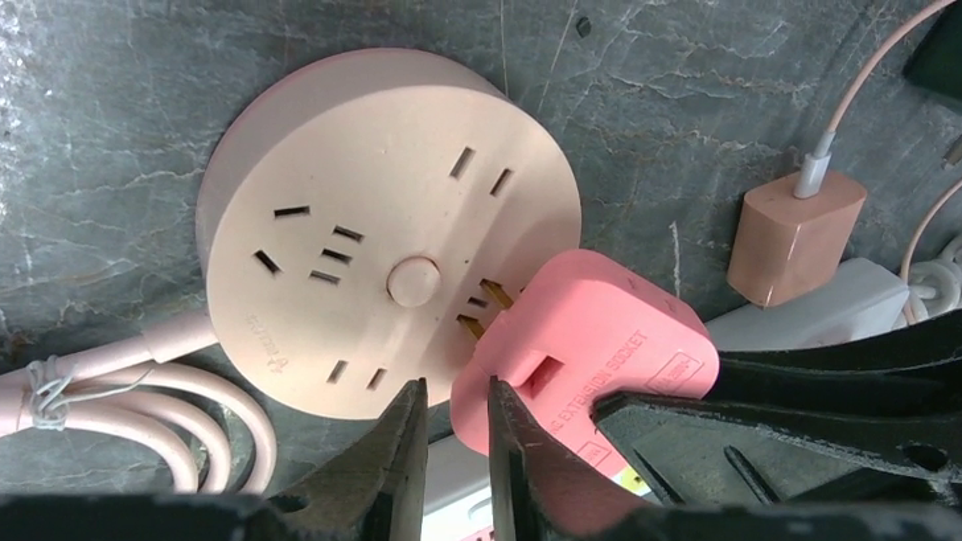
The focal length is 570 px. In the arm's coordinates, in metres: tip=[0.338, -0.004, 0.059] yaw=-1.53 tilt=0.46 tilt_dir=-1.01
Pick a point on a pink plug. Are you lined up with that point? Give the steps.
Pink plug: pixel (597, 336)
Where the gripper would land: (429, 342)
Gap right in the image ≈ 0.034 m
Gap up in the image ≈ 0.016 m
Image right, in the arm's axes = (cos(yaw), sin(yaw)) = (cos(-1.53), sin(-1.53)) = (0.041, -0.999)
Image up, in the arm's axes = (-sin(yaw), cos(yaw)) = (0.999, 0.041)
Move = gap right × image right + gap up × image up = 0.034 × (0.041, -0.999) + 0.016 × (0.999, 0.041) = (0.017, -0.033) m
New position = tip + move = (0.338, -0.004) + (0.017, -0.033) = (0.355, -0.037) m
Distance to move = √(0.017² + (-0.033)²) = 0.037 m
Lined up (within 0.02 m)? 0.037 ≥ 0.02, so no
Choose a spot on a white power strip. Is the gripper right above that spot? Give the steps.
White power strip: pixel (842, 314)
Where the gripper would land: (429, 342)
Gap right in the image ≈ 0.202 m
Gap up in the image ≈ -0.052 m, after correcting for the viewing angle (in raw pixels, the point is above the landing spot)
Image right, in the arm's axes = (cos(yaw), sin(yaw)) = (cos(-1.53), sin(-1.53)) = (0.041, -0.999)
Image up, in the arm's axes = (-sin(yaw), cos(yaw)) = (0.999, 0.041)
Move = gap right × image right + gap up × image up = 0.202 × (0.041, -0.999) + (-0.052) × (0.999, 0.041) = (-0.044, -0.204) m
New position = tip + move = (0.338, -0.004) + (-0.044, -0.204) = (0.294, -0.208) m
Distance to move = √((-0.044)² + (-0.204)²) = 0.209 m
Lined up (within 0.02 m)? 0.209 ≥ 0.02, so no
